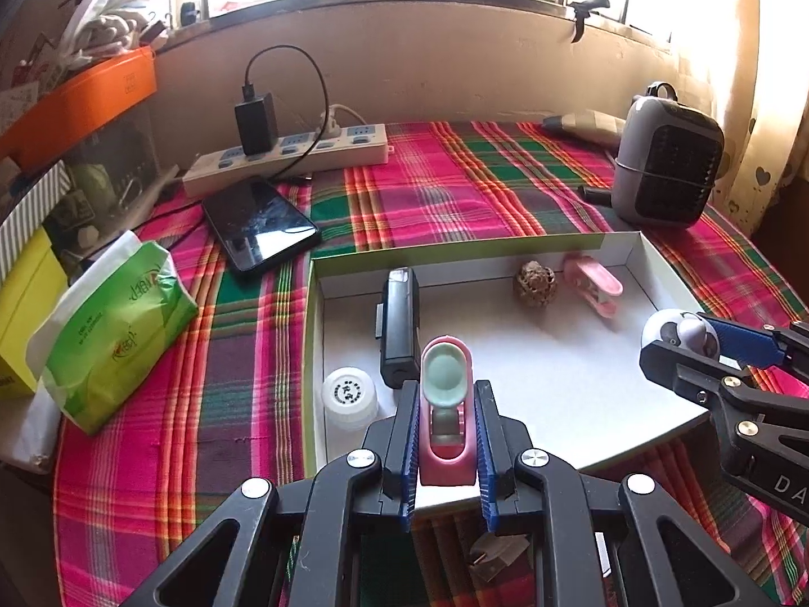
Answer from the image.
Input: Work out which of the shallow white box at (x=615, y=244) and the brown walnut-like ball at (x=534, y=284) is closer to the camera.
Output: the brown walnut-like ball
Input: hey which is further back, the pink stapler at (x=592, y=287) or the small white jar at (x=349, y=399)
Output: the pink stapler
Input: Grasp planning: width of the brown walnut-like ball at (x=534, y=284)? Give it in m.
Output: 0.027 metres
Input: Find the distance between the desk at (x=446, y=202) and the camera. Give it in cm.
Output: 30.5 centimetres
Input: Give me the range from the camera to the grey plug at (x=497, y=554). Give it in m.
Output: 0.116 metres
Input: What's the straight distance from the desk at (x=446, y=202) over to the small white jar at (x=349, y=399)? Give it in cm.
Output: 20.9 centimetres
